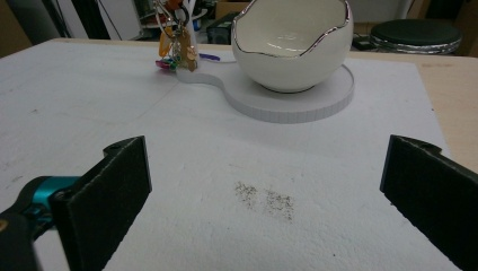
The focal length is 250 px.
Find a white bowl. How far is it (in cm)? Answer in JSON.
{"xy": [292, 33], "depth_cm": 32.0}
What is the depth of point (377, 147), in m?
0.231
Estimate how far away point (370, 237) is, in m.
0.166
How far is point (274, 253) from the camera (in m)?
0.164
